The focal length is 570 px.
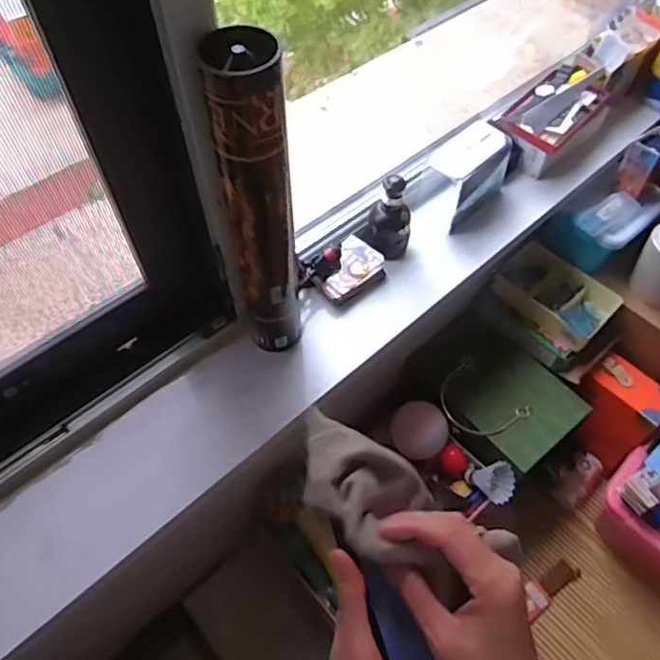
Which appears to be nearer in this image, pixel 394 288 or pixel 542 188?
pixel 394 288

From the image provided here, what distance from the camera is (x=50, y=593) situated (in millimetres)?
614

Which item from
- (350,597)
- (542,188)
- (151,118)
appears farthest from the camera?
(542,188)

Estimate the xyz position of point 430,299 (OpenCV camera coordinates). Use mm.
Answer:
(139, -42, 788)

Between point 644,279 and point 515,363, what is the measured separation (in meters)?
0.263

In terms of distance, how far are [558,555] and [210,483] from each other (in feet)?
2.293

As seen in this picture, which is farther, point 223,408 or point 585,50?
point 585,50

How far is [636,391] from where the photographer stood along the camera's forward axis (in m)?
0.984

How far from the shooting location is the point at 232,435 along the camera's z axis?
702 millimetres

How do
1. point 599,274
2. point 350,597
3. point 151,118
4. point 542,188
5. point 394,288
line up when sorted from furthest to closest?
point 599,274 → point 542,188 → point 394,288 → point 151,118 → point 350,597

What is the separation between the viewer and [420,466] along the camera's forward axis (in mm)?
966

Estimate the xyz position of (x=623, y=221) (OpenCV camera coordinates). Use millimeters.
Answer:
(508, -189, 973)

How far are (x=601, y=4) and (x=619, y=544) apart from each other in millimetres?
1025

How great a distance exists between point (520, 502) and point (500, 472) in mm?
218

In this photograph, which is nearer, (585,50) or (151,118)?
(151,118)

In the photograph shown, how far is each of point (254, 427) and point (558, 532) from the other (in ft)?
2.243

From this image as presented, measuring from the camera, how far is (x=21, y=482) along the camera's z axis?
66.8 centimetres

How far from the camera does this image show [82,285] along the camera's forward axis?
80.9cm

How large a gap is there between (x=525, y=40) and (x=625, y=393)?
2.222 ft

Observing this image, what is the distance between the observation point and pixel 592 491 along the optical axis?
1.105 meters

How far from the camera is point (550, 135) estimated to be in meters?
0.870

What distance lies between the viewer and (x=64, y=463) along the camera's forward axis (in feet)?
2.247

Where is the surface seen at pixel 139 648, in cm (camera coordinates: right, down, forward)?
(-27.6, 46.2, 85.5)
